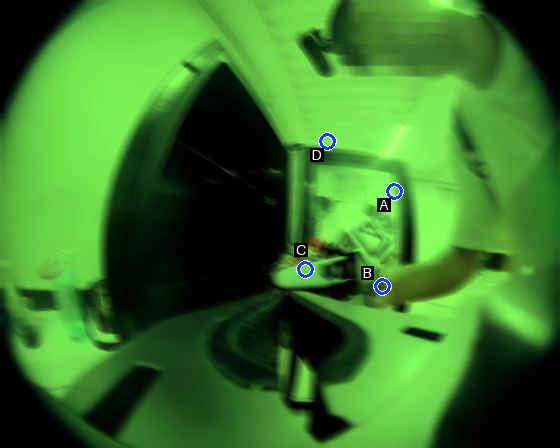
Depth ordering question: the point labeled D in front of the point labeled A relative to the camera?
Nope.
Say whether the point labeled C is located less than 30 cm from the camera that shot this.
Yep.
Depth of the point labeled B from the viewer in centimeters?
Approx. 16.7 cm.
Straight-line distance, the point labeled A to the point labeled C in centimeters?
Approx. 47.0 cm.
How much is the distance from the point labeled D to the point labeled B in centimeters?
Approx. 336.6 cm.
